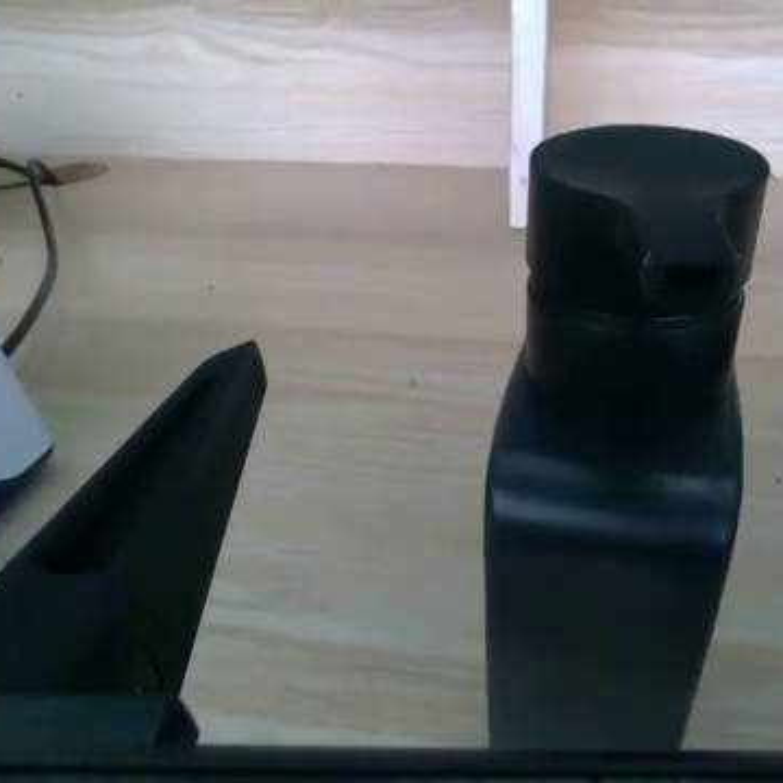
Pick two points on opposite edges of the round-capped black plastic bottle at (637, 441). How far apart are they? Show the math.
Actual size ≈ 3.5 cm
Edges: (494, 429), (743, 450)
Size in pixels = √((743 − 494)² + (450 − 429)²) = 250 px
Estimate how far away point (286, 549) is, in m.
0.222
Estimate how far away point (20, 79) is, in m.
0.520
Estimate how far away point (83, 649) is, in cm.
6.9
